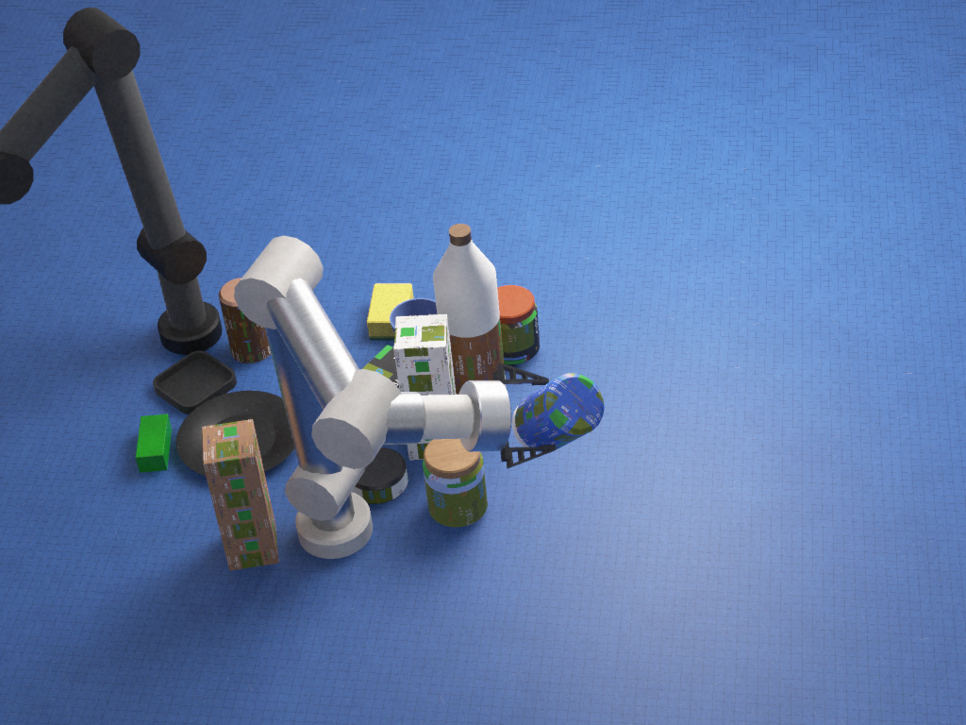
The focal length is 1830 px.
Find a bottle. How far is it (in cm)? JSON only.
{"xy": [469, 308], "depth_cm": 252.7}
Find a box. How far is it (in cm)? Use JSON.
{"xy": [154, 443], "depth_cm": 262.8}
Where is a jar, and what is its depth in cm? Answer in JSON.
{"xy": [454, 483], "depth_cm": 244.3}
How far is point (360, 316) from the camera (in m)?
2.85
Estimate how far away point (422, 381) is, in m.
2.51
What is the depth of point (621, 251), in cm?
292.4
